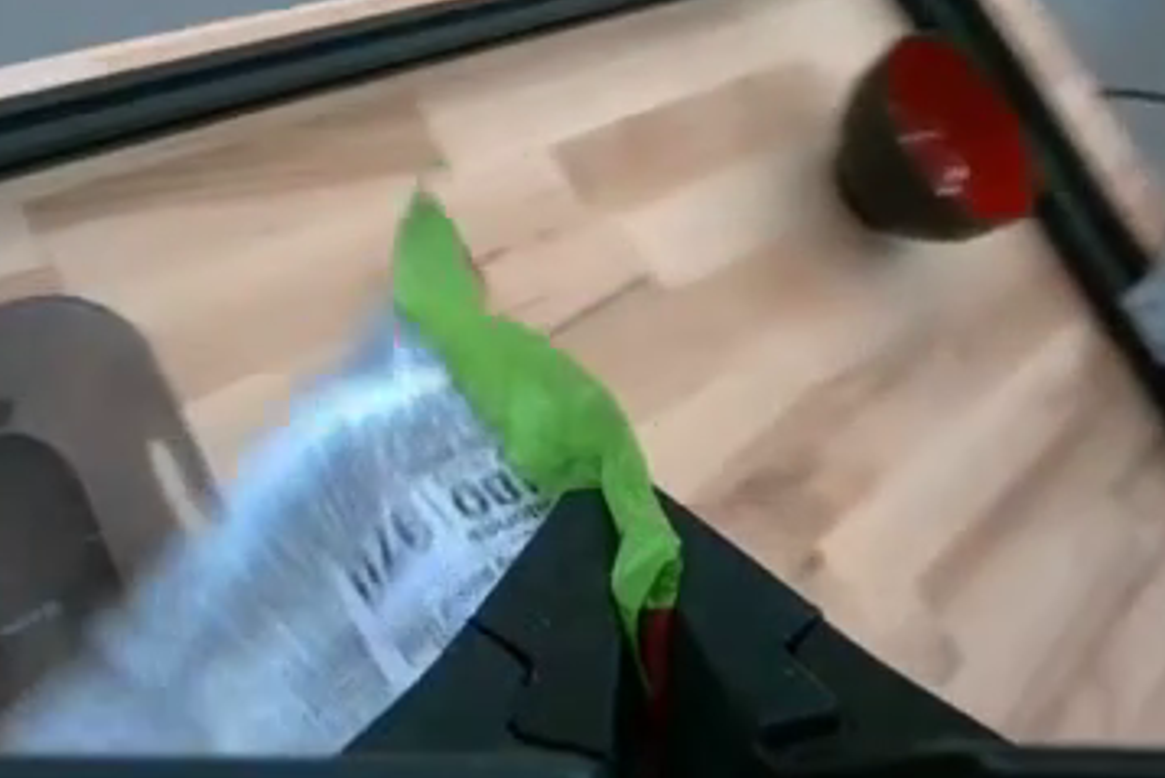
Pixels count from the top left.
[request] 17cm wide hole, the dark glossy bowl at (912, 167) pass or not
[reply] Yes
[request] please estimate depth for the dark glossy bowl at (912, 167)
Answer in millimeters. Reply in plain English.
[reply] The distance from the camera to the dark glossy bowl at (912, 167) is 518mm.
